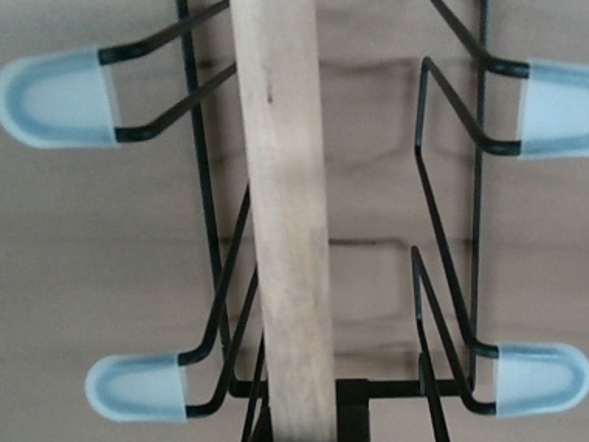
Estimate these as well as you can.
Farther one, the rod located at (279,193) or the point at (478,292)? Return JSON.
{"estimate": "point at (478,292)"}
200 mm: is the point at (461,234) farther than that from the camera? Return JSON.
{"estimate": true}
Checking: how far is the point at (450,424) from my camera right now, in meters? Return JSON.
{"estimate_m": 0.329}
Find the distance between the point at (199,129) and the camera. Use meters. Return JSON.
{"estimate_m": 0.283}
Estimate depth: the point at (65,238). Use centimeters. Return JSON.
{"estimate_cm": 31.3}
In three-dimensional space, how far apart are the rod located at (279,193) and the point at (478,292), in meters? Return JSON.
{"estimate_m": 0.217}
